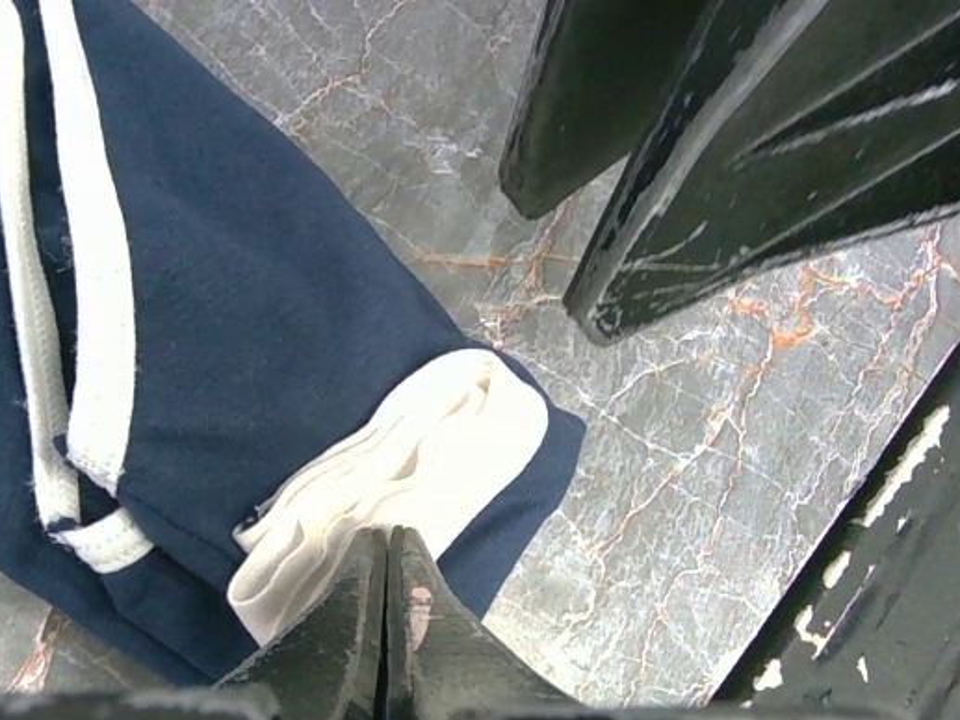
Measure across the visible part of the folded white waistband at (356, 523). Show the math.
True span ≈ 6.6 cm
Edges: (242, 622), (522, 381)
Apparent span = √((522 − 242)² + (622 − 381)²) = 369 px
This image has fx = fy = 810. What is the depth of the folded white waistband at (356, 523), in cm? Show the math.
Depth = focal length × true span / apparent span = 810 × 6.6 / 369 = 14.5 cm
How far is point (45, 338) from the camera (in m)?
0.137
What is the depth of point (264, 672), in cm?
8.4
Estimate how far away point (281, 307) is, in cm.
14.6
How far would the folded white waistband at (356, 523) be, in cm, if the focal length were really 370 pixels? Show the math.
Depth = focal length × true span / apparent span = 370 × 6.6 / 369 = 6.6 cm
